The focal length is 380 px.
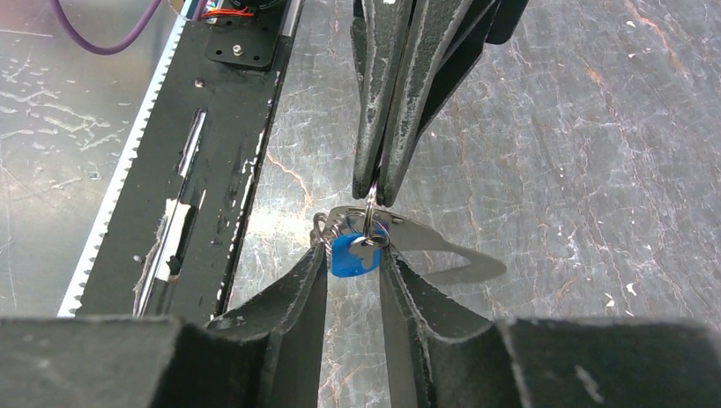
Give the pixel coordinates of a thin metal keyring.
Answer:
[371,196]

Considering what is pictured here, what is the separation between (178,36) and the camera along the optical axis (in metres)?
0.408

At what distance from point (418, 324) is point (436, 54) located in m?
0.069

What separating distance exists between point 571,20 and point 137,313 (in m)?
0.542

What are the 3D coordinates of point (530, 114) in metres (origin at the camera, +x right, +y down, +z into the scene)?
(0.176, -0.092, 0.396)

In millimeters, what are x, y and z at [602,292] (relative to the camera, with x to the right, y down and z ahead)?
(214, 78, 337)

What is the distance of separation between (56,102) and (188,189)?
0.555ft

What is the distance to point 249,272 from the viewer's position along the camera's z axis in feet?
1.079

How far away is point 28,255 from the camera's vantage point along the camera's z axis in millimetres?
322

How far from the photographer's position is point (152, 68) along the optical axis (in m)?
0.393

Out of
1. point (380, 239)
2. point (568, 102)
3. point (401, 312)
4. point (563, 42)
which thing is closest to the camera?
point (401, 312)

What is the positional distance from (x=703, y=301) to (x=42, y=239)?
0.586 metres

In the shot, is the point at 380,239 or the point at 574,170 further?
the point at 574,170

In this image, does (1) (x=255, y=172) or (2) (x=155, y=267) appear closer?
(2) (x=155, y=267)

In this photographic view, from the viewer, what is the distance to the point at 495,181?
36.9 cm

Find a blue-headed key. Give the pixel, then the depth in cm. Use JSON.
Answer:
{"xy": [351, 256], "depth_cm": 13.9}

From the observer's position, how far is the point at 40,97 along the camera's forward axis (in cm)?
37.4

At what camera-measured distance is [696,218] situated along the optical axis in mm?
365

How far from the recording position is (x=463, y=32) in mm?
116
